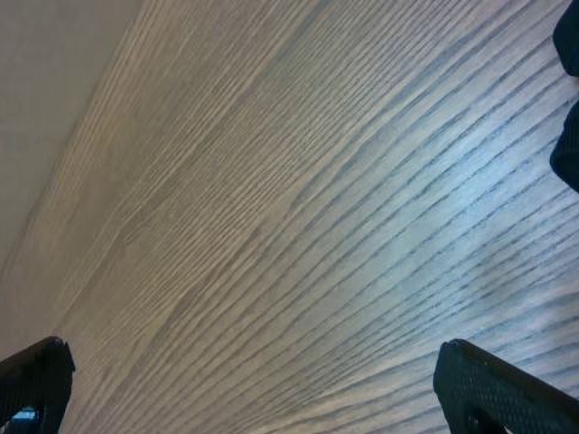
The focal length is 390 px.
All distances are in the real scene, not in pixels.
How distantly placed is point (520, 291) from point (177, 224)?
252 mm

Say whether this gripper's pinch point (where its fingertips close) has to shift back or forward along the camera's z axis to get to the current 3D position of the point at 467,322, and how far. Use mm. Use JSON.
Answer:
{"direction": "forward", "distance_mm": 117}

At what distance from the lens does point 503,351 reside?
203 mm

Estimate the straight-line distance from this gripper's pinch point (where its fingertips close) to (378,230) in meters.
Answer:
0.157

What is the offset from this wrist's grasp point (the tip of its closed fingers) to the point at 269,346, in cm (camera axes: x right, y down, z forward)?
(-0.6, 6.0, 19.0)

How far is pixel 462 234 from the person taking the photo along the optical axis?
0.211 metres

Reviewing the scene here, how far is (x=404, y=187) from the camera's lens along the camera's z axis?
0.227m

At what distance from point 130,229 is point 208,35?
196mm

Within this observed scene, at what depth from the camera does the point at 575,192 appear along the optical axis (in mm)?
186

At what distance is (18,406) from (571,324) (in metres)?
0.214

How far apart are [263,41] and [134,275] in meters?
0.249

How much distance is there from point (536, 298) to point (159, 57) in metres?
0.334

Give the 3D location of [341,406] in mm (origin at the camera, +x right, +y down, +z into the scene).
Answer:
(33, 121, 253)

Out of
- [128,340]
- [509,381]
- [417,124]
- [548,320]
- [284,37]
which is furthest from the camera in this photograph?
[128,340]

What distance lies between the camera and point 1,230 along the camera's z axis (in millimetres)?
508

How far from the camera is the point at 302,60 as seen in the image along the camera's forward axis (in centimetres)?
26.3

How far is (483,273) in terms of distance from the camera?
0.678 feet

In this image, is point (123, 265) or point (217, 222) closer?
point (217, 222)

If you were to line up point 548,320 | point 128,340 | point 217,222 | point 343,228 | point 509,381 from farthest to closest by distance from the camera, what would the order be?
point 128,340 > point 217,222 > point 343,228 > point 548,320 > point 509,381

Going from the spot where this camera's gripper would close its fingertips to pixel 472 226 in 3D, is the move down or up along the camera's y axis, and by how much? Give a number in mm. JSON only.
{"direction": "up", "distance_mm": 30}

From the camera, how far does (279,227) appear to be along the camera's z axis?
0.276 meters

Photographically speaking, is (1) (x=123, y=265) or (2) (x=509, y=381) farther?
(1) (x=123, y=265)

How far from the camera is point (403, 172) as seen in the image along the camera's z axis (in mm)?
228

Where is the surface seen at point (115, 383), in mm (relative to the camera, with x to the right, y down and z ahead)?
(-187, 179, 402)

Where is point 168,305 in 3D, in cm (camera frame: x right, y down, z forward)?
(-11.0, 8.1, 34.7)
